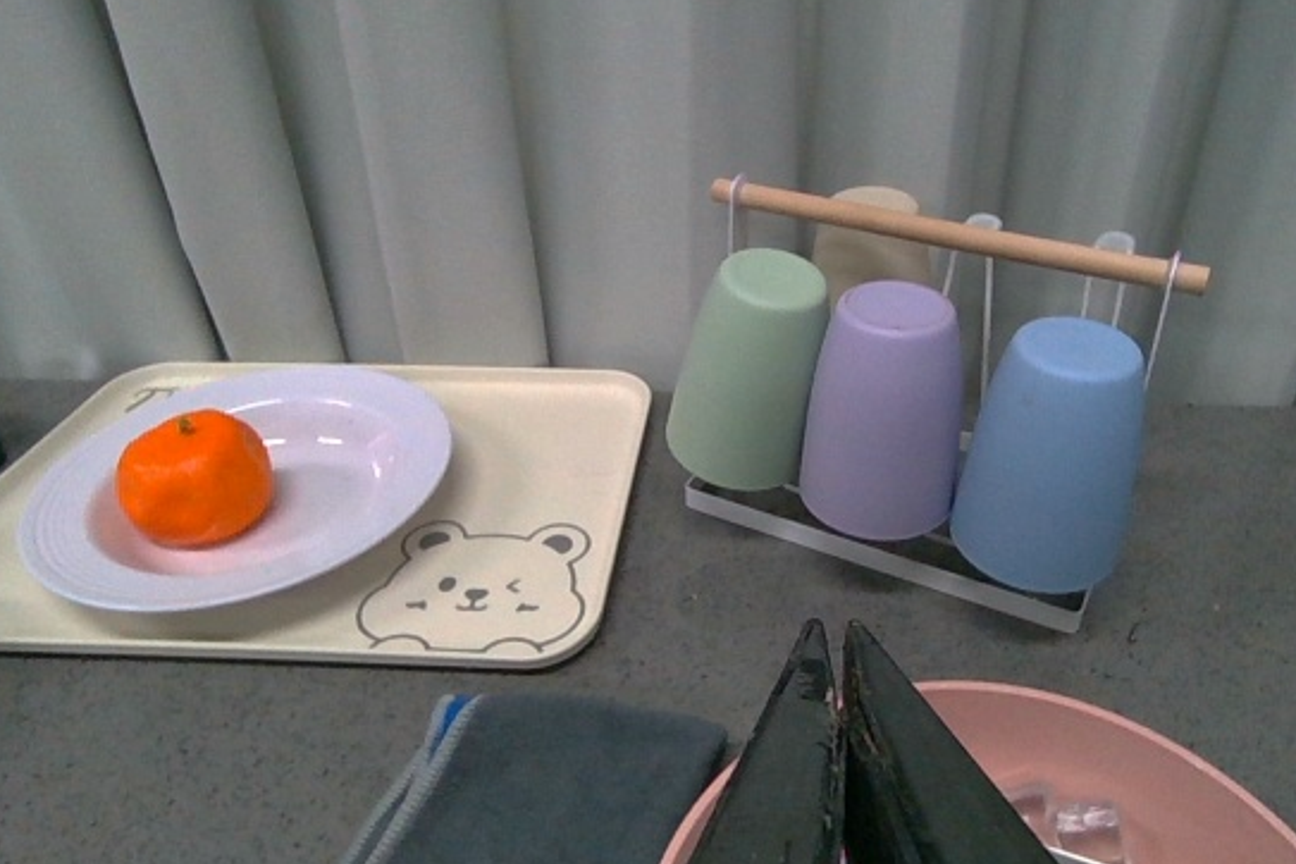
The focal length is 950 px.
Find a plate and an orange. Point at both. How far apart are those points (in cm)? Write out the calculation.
Plate: pixel (356, 437), depth ≈ 60.4 cm
Orange: pixel (196, 473), depth ≈ 49.9 cm
Gap in the image plane ≈ 4.8 cm
Depth gap = 60.4 − 49.9 = 10.5 cm
Straight-line distance = √(gap in the image plane² + depth gap²) = √(4.8² + 10.5²) = 11.5 cm
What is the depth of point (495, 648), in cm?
46.7
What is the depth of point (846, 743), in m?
0.083
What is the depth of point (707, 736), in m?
0.396
